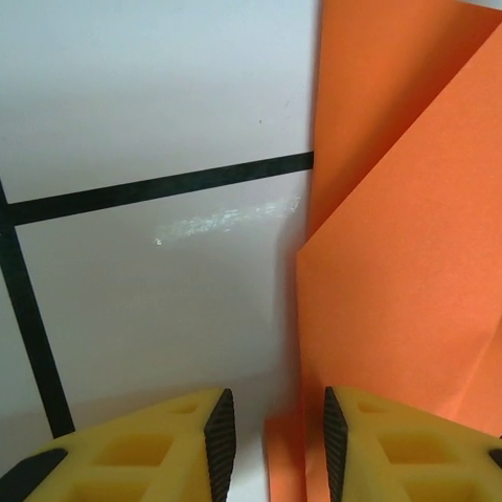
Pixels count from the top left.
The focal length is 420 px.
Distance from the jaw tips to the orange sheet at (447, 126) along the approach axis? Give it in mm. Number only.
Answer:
39
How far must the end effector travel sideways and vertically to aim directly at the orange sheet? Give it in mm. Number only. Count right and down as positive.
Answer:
[+43, -55]
